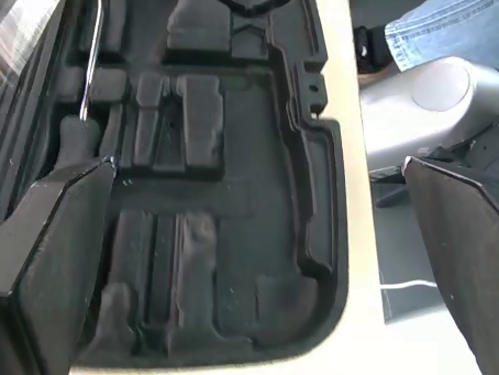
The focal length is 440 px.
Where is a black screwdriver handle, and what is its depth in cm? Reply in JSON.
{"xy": [80, 134], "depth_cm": 19.5}
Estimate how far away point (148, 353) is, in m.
0.150
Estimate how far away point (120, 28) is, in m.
0.239
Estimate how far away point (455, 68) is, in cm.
41.7
